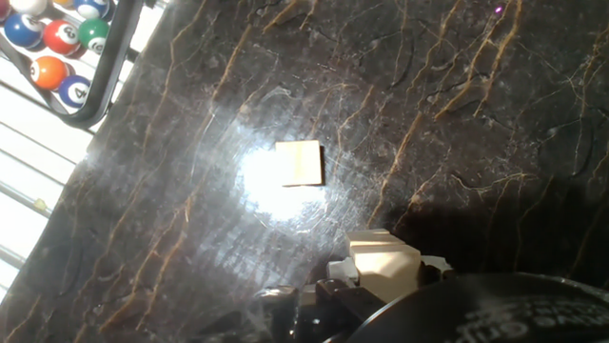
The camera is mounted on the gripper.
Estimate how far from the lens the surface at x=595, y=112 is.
32.0 cm
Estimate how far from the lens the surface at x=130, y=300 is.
32.4 cm
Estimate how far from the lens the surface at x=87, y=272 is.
32.7 cm
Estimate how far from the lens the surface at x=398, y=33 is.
33.0 cm
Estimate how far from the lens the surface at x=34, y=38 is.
33.1 cm
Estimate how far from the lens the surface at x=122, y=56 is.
34.2 cm
